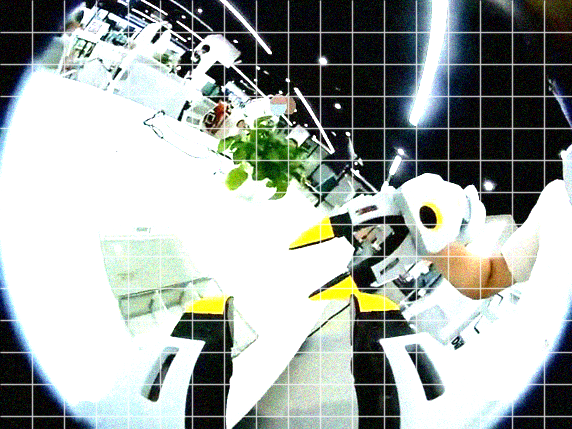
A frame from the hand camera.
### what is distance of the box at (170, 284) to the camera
Seen from the camera, the box at (170, 284) lies at a depth of 19.1cm.

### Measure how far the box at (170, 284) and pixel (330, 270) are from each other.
From the box at (170, 284) to pixel (330, 270) it is 67.8cm.

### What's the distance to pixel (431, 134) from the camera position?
The scene depth at pixel (431, 134) is 236.9cm.

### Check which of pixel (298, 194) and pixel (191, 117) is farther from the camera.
Between pixel (191, 117) and pixel (298, 194), the one that lies farther from the camera is pixel (191, 117).

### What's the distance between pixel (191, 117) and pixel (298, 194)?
From pixel (191, 117) to pixel (298, 194) it is 204.0cm.

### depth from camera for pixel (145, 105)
From where the picture was taken, pixel (145, 105) is about 66.6cm away.

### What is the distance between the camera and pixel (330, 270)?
The distance between the lens and pixel (330, 270) is 76.7cm.

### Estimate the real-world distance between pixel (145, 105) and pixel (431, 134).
The straight-line distance between pixel (145, 105) and pixel (431, 134) is 374.2cm.

